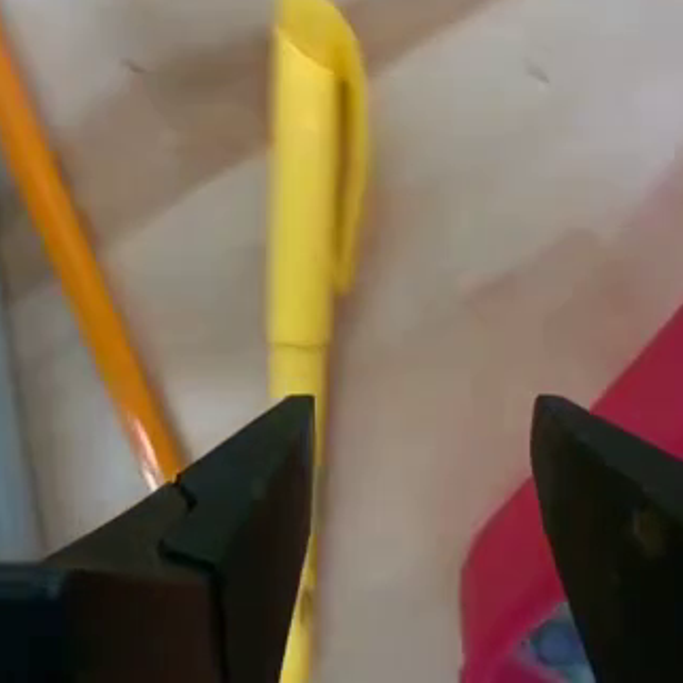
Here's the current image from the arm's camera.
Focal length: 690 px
Operator: Distance of the thin orange pencil located at (x=50, y=198) from the gripper fingertips? Reply in plain English.
Robot: About 83 millimetres.
Operator: Distance of the yellow pen located at (x=311, y=241) from the gripper fingertips? Reply in plain English.
Robot: About 43 millimetres.
